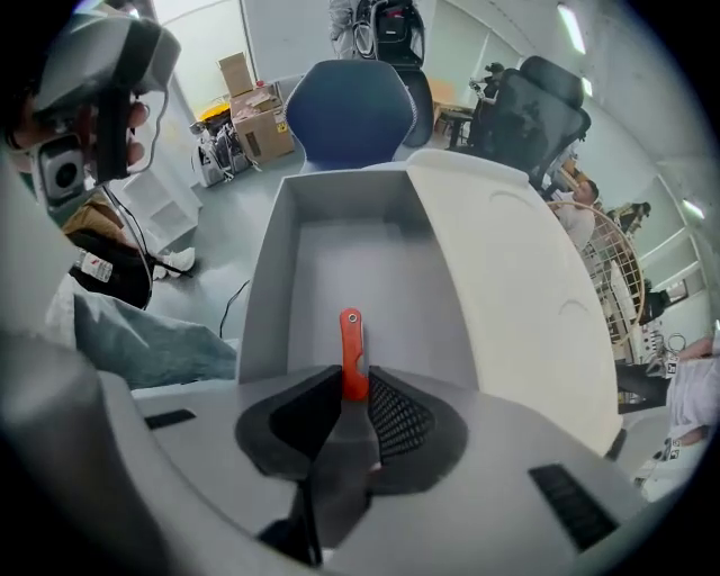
Tell me how far it is between the point at (223, 218) and the point at (497, 218). Answer in centimeters. Use a full sentence.
=> The estimated distance from the point at (497, 218) to the point at (223, 218) is 166.4 centimeters.
How far does the knife lie from the point of view of this shot (centimeters)? Use a full sentence.
=> The knife is at a depth of 11.0 centimeters.
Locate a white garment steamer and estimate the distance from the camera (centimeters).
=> No white garment steamer in view, so I can't say.
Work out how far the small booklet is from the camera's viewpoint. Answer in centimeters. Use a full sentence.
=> This photo doesn't show any small booklet.
